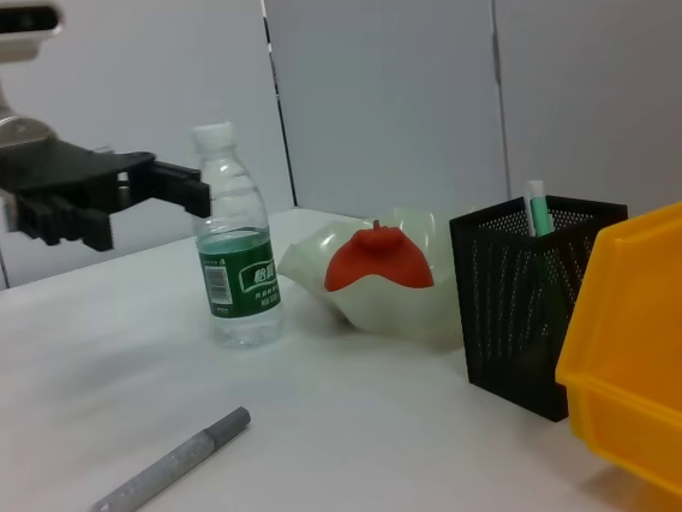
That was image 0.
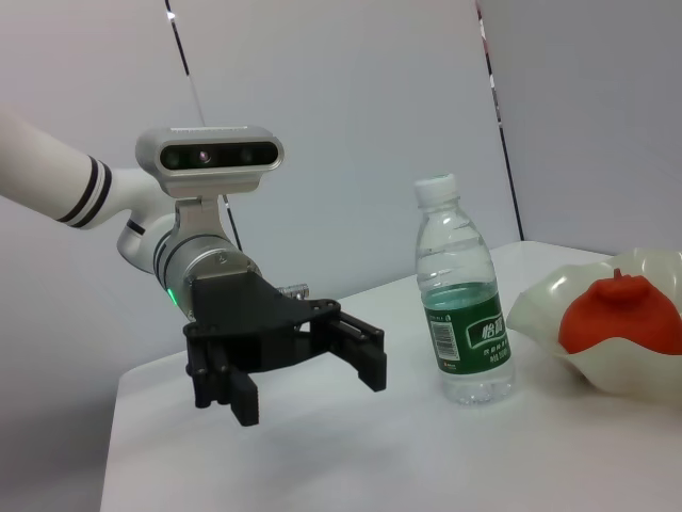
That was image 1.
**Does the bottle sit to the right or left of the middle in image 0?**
left

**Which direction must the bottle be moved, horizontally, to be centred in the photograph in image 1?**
left

